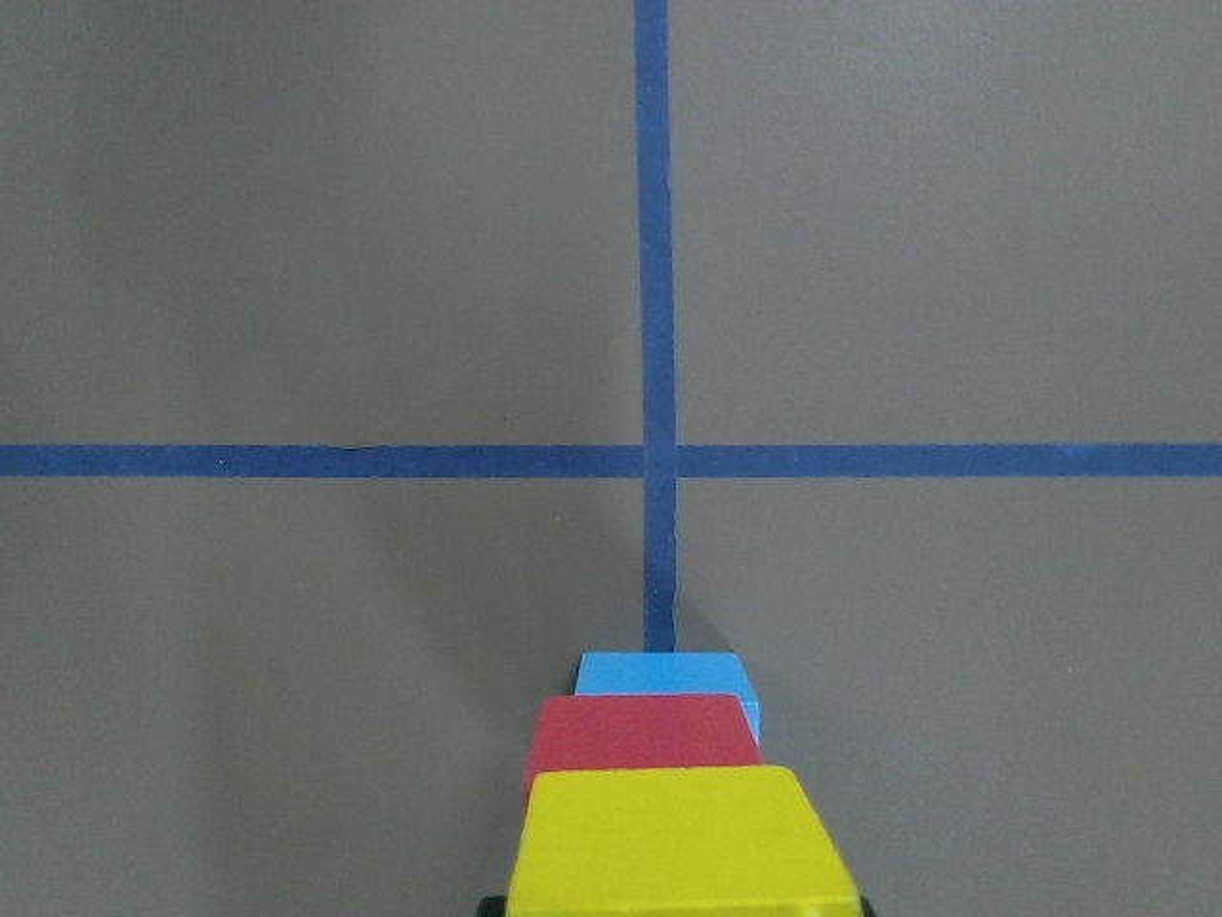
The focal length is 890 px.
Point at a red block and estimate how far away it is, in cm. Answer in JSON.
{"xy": [587, 730], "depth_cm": 20.4}
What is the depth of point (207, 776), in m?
0.284
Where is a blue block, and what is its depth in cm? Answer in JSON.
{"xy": [608, 673], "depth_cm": 25.9}
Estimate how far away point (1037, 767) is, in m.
0.276
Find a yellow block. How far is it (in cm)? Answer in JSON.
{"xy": [669, 841], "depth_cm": 14.2}
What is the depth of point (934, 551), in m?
0.273
